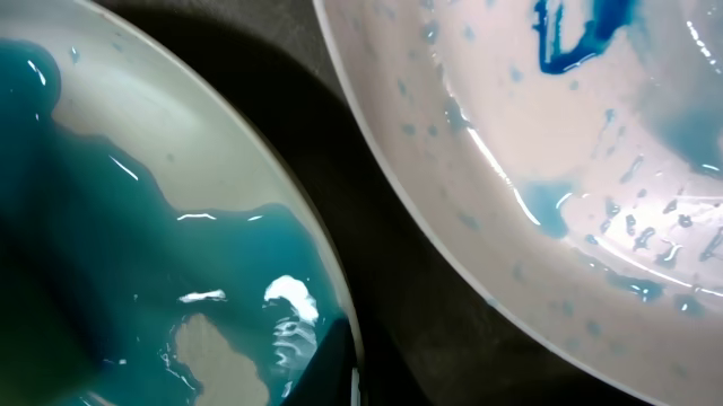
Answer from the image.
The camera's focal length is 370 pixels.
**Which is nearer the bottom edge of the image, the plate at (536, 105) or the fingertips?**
the fingertips

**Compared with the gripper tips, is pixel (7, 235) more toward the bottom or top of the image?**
top

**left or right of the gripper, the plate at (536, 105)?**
right

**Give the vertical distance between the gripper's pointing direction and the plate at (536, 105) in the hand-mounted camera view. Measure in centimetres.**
up: 6.0

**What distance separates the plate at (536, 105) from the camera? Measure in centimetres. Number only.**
6.4

